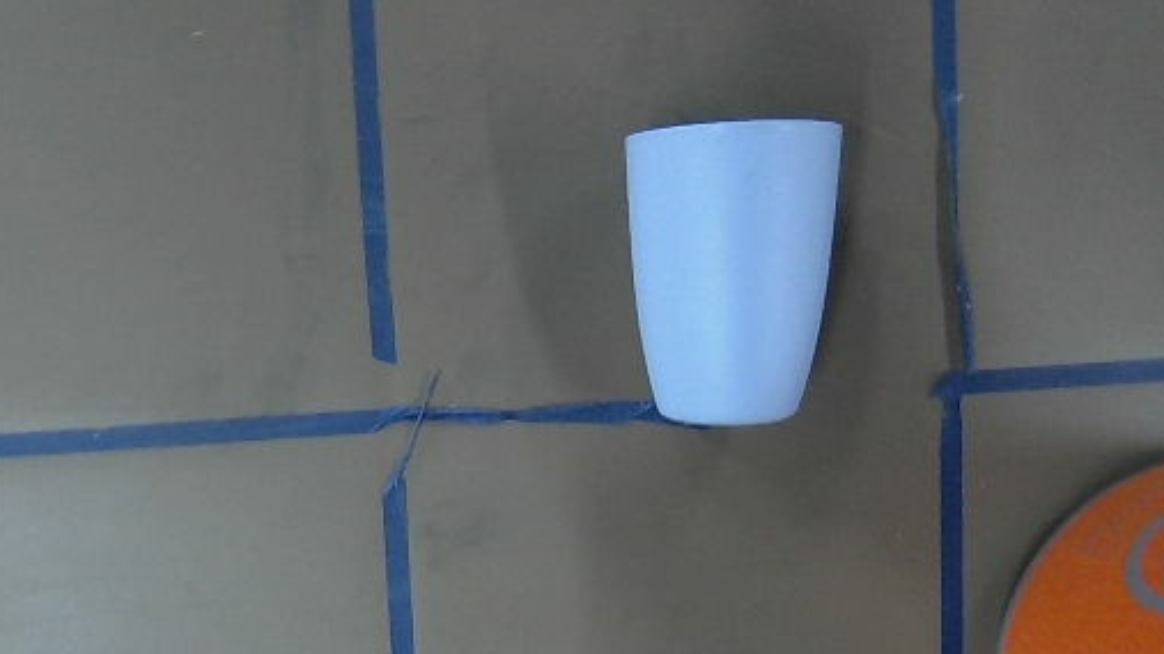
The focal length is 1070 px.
The true width of the cup at pixel x=733, y=200 is 7.0 cm.
Relative to the camera, the cup at pixel x=733, y=200 sits at a depth of 37.1 cm.
The maximum extent of the cup at pixel x=733, y=200 is roughly 10.7 cm.
